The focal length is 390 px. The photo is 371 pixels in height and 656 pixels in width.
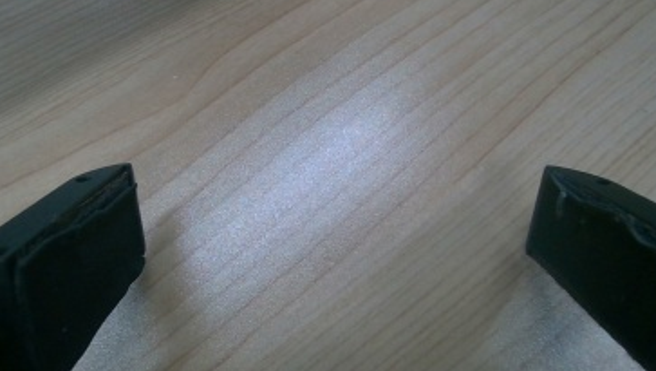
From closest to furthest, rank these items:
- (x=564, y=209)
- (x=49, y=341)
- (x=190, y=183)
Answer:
(x=49, y=341) → (x=564, y=209) → (x=190, y=183)

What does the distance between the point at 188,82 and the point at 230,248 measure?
54 millimetres

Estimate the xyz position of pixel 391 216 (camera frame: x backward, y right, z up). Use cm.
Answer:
(-10.8, 1.7, -0.8)

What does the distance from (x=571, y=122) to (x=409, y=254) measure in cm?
6.8

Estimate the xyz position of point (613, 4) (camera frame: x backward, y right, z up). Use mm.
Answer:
(-141, 100, 63)

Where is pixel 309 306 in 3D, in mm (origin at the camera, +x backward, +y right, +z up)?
(-99, -5, -30)

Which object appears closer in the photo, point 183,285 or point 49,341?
point 49,341

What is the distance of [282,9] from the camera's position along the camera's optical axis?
13.2cm

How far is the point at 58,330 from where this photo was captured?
0.197 feet

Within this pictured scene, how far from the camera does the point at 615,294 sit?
2.85 inches

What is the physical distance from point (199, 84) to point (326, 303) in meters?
0.075

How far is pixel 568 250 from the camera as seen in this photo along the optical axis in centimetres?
8.1

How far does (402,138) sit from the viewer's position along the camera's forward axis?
0.117 metres

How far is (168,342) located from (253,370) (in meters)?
0.022

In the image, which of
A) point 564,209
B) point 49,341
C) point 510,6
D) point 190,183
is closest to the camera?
point 49,341

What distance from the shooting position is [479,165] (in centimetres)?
11.6

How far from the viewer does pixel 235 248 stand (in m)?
0.103

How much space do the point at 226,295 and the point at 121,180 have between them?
0.039m

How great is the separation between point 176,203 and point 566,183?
0.306 feet

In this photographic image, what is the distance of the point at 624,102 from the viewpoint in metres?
0.127

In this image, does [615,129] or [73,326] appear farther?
[615,129]

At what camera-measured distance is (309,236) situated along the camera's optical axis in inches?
4.14

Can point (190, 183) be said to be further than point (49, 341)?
Yes
